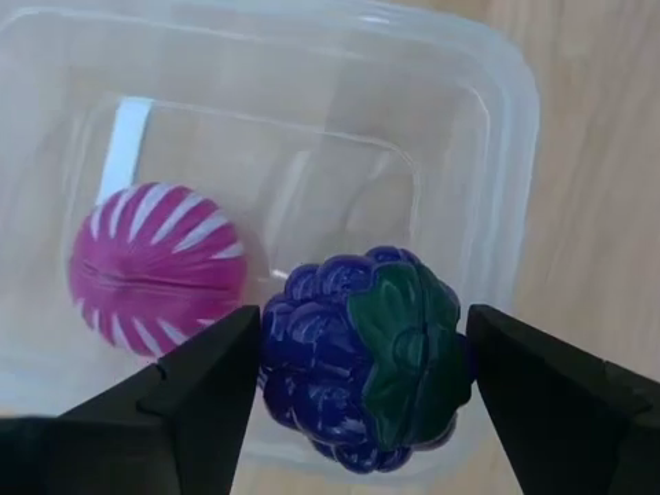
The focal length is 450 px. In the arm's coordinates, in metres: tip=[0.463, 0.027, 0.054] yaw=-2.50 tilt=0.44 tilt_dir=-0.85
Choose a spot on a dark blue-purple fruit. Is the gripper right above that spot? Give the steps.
Dark blue-purple fruit: pixel (363, 358)
Where the gripper would land: (369, 329)
Offset right in the picture ≈ -0.003 m
Offset up in the picture ≈ -0.004 m
Picture right, in the arm's axes = (cos(yaw), sin(yaw)) = (cos(-2.50), sin(-2.50)) = (-0.801, -0.598)
Picture up, in the arm's axes = (-sin(yaw), cos(yaw)) = (0.598, -0.801)
Move = offset right · picture right + offset up · picture up = -0.003 · (-0.801, -0.598) + (-0.004) · (0.598, -0.801) = (0.000, 0.005) m
Target = tip + move = (0.463, 0.027) + (0.000, 0.005) = (0.463, 0.032) m
Length of the move = √(0.000² + 0.005²) = 0.005 m
Lined up (within 0.02 m)? 0.005 < 0.02, so yes
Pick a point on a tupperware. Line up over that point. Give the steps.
Tupperware: pixel (488, 164)
Where the gripper would land: (369, 329)
Offset right in the picture ≈ 0.047 m
Offset up in the picture ≈ 0.057 m
Picture right, in the arm's axes = (cos(yaw), sin(yaw)) = (cos(-2.50), sin(-2.50)) = (-0.801, -0.598)
Picture up, in the arm's axes = (-sin(yaw), cos(yaw)) = (0.598, -0.801)
Move = offset right · picture right + offset up · picture up = 0.047 · (-0.801, -0.598) + 0.057 · (0.598, -0.801) = (-0.004, -0.074) m
Target = tip + move = (0.463, 0.027) + (-0.004, -0.074) = (0.459, -0.047) m
Length of the move = √((-0.004)² + (-0.074)²) = 0.074 m
Lined up already (within 0.02 m)? 0.074 ≥ 0.02, so no
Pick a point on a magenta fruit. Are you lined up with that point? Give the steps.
Magenta fruit: pixel (157, 271)
Where the gripper would land: (369, 329)
Offset right in the picture ≈ -0.066 m
Offset up in the picture ≈ 0.015 m
Picture right, in the arm's axes = (cos(yaw), sin(yaw)) = (cos(-2.50), sin(-2.50)) = (-0.801, -0.598)
Picture up, in the arm's axes = (-sin(yaw), cos(yaw)) = (0.598, -0.801)
Move = offset right · picture right + offset up · picture up = -0.066 · (-0.801, -0.598) + 0.015 · (0.598, -0.801) = (0.062, 0.027) m
Target = tip + move = (0.463, 0.027) + (0.062, 0.027) = (0.525, 0.054) m
Length of the move = √(0.062² + 0.027²) = 0.068 m
Lined up (within 0.02 m)? 0.068 ≥ 0.02, so no
